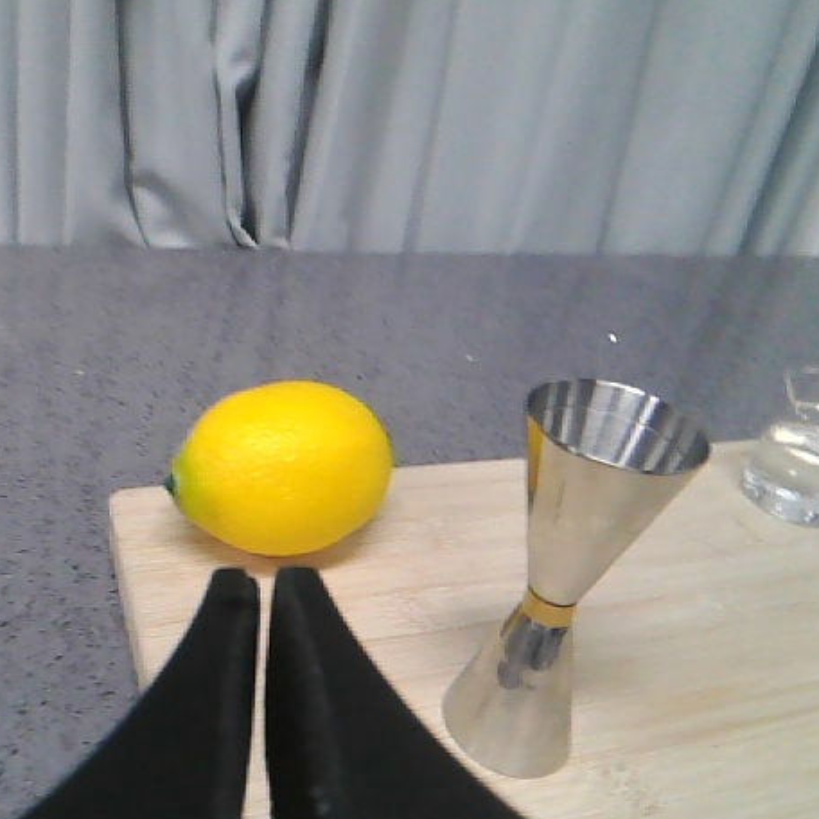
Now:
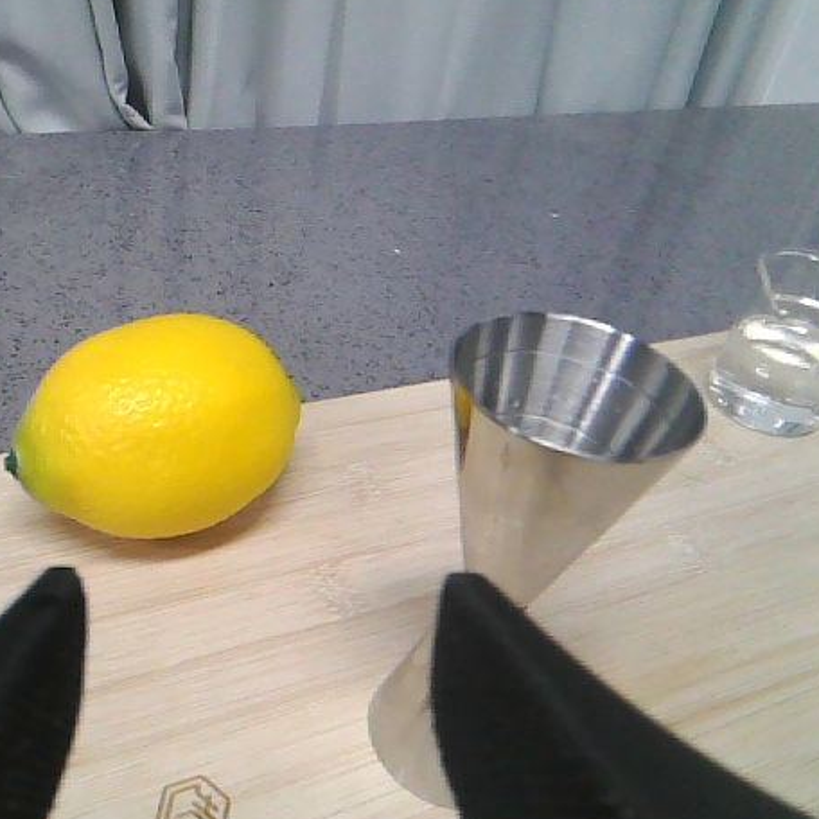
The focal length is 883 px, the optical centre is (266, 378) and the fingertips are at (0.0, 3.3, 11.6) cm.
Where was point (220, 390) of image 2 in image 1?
[336, 437]
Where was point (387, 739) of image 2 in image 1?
[459, 720]
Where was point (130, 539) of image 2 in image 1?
[254, 555]
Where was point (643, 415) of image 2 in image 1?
[664, 452]
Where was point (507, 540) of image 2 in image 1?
[562, 539]
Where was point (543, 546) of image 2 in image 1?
[588, 545]
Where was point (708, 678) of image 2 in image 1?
[730, 703]
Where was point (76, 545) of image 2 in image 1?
[207, 558]
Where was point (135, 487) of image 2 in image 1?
[266, 508]
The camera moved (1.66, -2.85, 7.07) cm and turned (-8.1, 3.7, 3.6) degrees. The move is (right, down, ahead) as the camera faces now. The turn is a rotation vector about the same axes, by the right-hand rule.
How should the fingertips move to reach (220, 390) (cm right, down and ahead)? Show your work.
Same point in image 1: (336, 437)
Lens distortion: small
With the camera's turn undone = (336, 437) rotated by (8.1, -3.7, -3.6) degrees = (278, 309)
Parallax in y = 309 - 390 = -81 px
Pixels from centre = 309 - 378 = -69 px
Depth = (focal length * move down - pixels from centre * move ahead) / parallax = (883 * (-2.85) - (-69) * 7.07) / (-81) = (-2516.55 - (-487.83)) / (-81) = -2028.72 / (-81) = 25.0 cm
Right of the camera = (x - centre x) * depth / focal length = (220 - 266) * 25.0 / 883 = -1.3 cm
Down from the camera = (y - centre y) * depth / focal length = (390 - 378) * 25.0 / 883 = 0.3 cm
From the fingertips = (right, down, depth) - fingertips = (-1.3, 0.3, 25.0) - (0.0, 3.3, 11.6) = (-1.3, -3.0, 13.4) cm
Between the fingers? no
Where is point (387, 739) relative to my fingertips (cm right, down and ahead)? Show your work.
Same point in image 1: (459, 720)
Lens distortion: small
With the camera's turn undone = (459, 720) rotated by (8.1, -3.7, -3.6) degrees = (409, 570)
Parallax in y = 570 - 739 = -169 px
Pixels from centre = 570 - 378 = 192 px
Depth = (focal length * move down - pixels from centre * move ahead) / parallax = (883 * (-2.85) - 192 * 7.07) / (-169) = (-2516.55 - 1357.44) / (-169) = -3873.99 / (-169) = 22.9 cm
Right of the camera = (x - centre x) * depth / focal length = (387 - 266) * 22.9 / 883 = 3.1 cm
Down from the camera = (y - centre y) * depth / focal length = (739 - 378) * 22.9 / 883 = 9.4 cm
From the fingertips = (right, down, depth) - fingertips = (3.1, 9.4, 22.9) - (0.0, 3.3, 11.6) = (3.1, 6.1, 11.3) cm
Between the fingers? no
